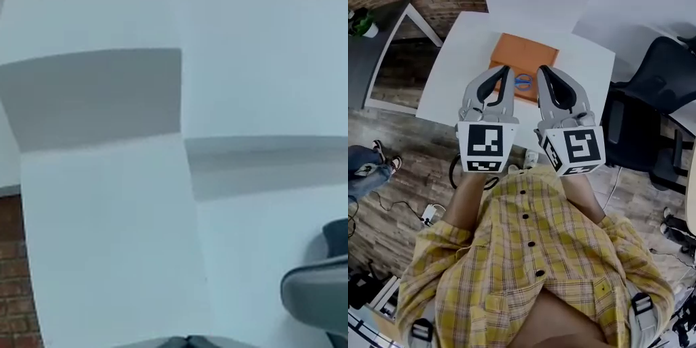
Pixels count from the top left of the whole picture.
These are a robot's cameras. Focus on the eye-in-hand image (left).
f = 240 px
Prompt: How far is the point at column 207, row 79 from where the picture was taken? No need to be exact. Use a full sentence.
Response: The point at column 207, row 79 sits 71 cm from the camera.

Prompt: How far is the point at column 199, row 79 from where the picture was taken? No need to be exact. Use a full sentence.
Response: The point at column 199, row 79 sits 71 cm from the camera.

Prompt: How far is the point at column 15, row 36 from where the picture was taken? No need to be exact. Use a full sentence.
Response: The point at column 15, row 36 sits 46 cm from the camera.

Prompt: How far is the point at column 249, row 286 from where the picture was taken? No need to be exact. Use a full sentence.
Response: The point at column 249, row 286 sits 73 cm from the camera.

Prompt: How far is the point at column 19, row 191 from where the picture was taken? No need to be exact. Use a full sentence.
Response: The point at column 19, row 191 sits 64 cm from the camera.

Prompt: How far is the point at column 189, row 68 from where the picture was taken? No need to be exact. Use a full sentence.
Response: The point at column 189, row 68 sits 71 cm from the camera.

